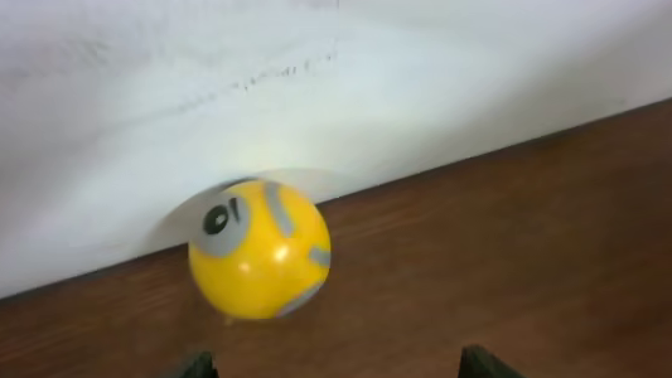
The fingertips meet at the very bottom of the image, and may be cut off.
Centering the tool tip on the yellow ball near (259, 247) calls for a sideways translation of 2.9 cm to the left.
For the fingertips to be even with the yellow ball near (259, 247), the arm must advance 6.1 cm.
